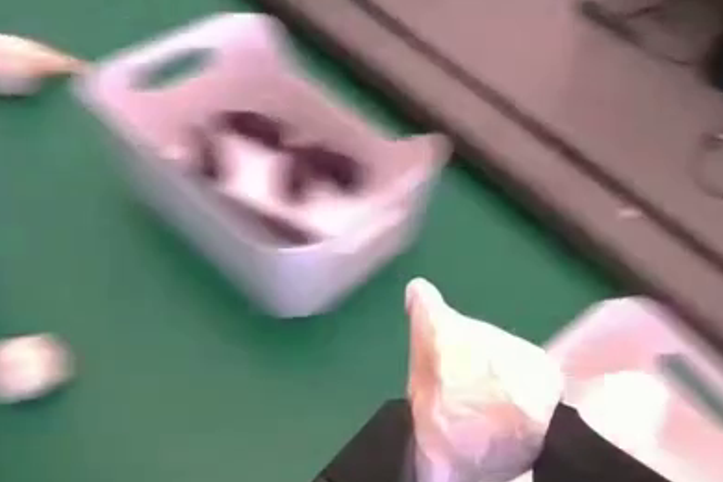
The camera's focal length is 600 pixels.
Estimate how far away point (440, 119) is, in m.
0.491
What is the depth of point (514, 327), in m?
0.414
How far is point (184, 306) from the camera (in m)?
0.379
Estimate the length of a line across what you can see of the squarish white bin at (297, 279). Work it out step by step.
Physical span ≈ 14.7 cm
Edges: (182, 233), (312, 81)
Span in the image = sqrt((312 - 182)^2 + (233 - 81)^2) = 200 px
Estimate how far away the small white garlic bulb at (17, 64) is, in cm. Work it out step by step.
Physical span ≈ 4.3 cm
Edges: (15, 95), (20, 38)
Span in the image = sqrt((20 - 15)^2 + (95 - 38)^2) = 57 px
Distance = focal length * physical span / span in the image = 600 * 4.3 / 57 = 45.3 cm
